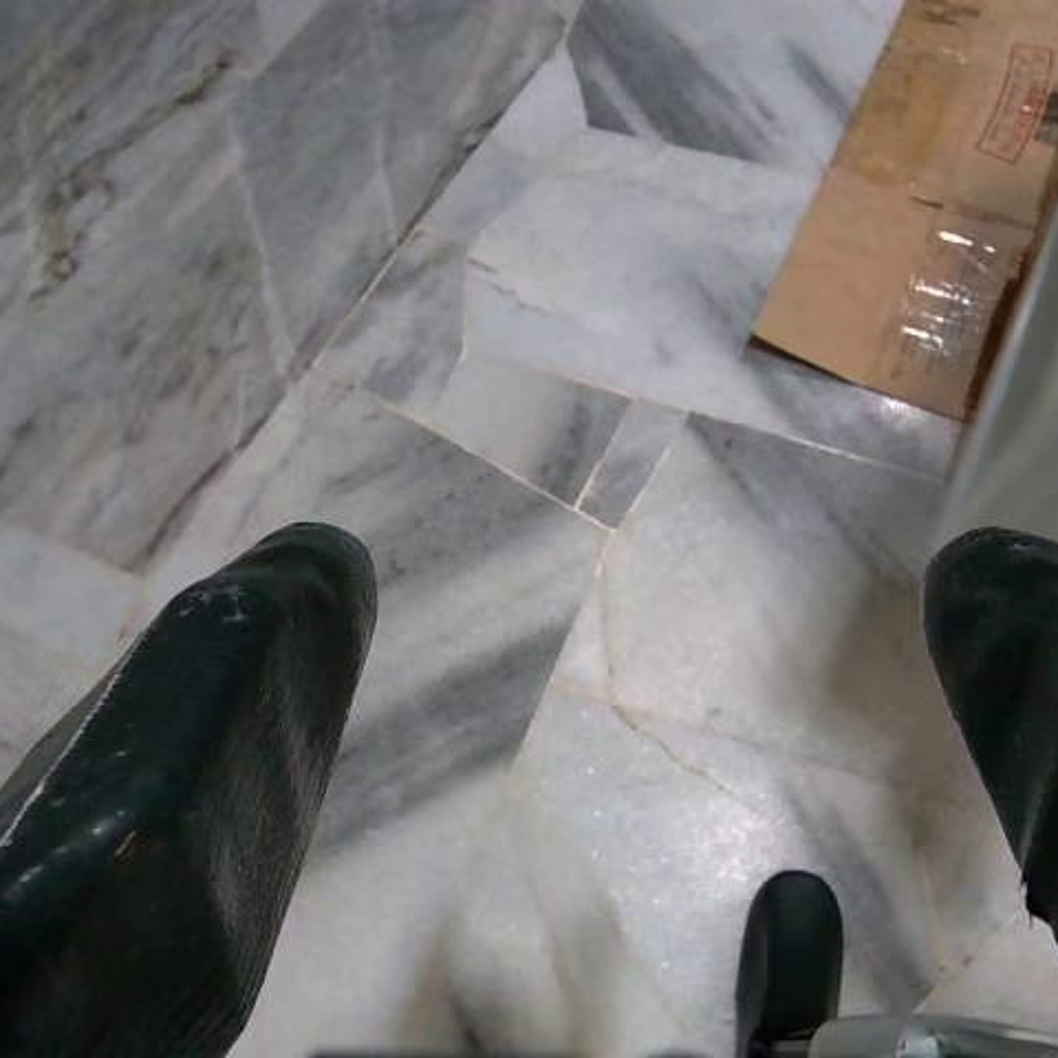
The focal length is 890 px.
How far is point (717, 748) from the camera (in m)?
0.707
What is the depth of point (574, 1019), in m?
0.637
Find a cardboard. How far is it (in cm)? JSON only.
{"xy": [911, 243], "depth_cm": 89.4}
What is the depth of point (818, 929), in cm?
58.7
